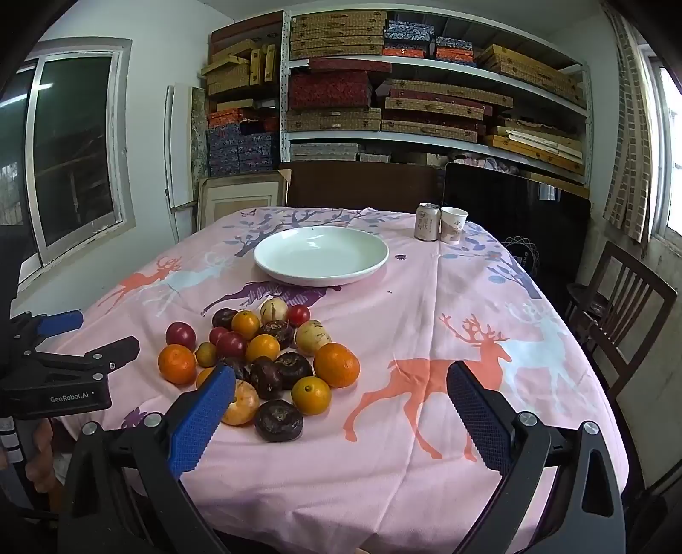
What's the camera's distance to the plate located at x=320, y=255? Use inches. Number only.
20.9
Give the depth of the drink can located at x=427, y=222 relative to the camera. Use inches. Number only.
24.2
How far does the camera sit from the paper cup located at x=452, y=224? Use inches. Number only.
23.4
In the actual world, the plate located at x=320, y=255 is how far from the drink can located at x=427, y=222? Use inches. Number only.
11.3
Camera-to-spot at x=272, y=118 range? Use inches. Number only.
57.3
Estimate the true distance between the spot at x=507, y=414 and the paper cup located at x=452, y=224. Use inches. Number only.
23.9
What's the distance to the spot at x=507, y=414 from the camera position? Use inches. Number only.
2.5
